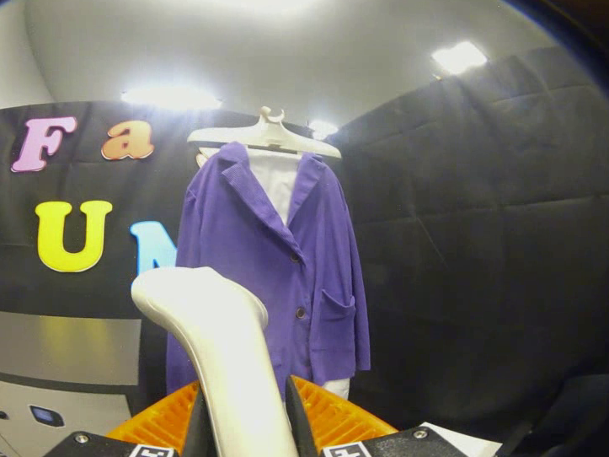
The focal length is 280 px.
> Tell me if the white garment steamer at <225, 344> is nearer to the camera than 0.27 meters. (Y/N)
Y.
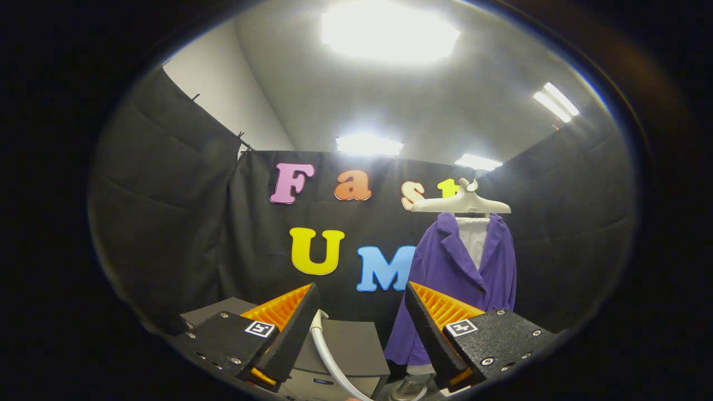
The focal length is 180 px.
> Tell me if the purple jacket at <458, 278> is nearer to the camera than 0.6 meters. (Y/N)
Y.
